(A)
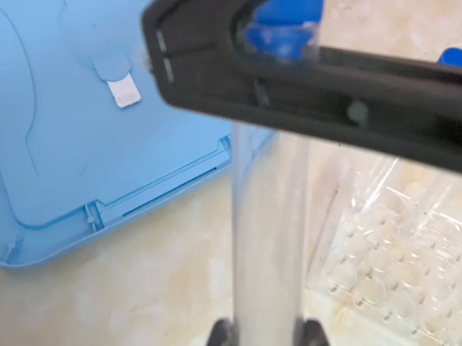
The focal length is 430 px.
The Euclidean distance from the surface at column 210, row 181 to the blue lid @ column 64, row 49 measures 164 mm.
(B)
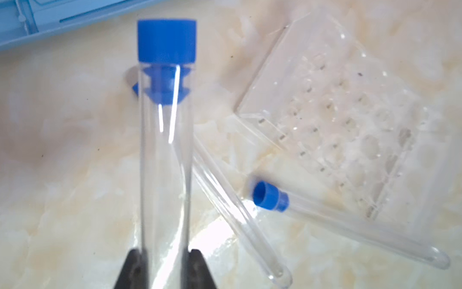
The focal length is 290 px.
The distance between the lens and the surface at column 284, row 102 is 217 mm.
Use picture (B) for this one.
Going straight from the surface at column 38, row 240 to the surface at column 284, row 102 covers 180 mm.
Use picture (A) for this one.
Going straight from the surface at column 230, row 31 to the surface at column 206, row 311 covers 256 mm.
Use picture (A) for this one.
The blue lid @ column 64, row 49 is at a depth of 363 mm.
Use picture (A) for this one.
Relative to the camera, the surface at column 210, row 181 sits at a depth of 329 mm.
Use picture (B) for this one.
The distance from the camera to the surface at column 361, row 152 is 246 mm.
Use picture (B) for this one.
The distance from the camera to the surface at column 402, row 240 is 265 mm.
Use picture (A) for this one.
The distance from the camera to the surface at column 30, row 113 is 339 mm.
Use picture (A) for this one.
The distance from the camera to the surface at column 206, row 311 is 296 mm.
